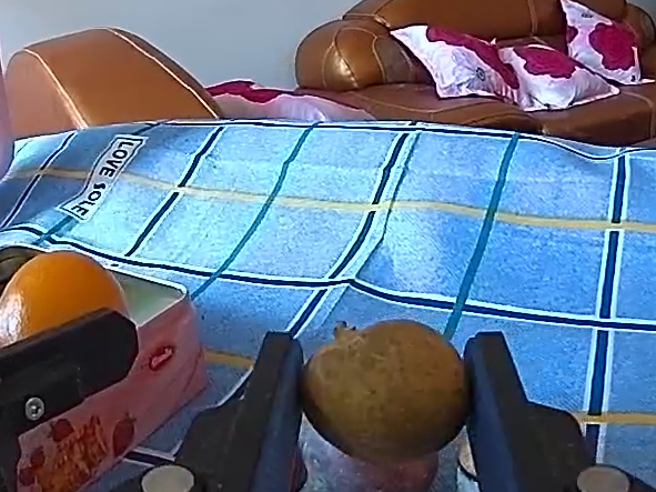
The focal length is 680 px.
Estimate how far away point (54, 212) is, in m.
0.490
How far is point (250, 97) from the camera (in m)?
1.819
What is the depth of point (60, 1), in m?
2.172
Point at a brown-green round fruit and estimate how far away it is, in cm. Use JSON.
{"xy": [383, 390], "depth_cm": 10.5}
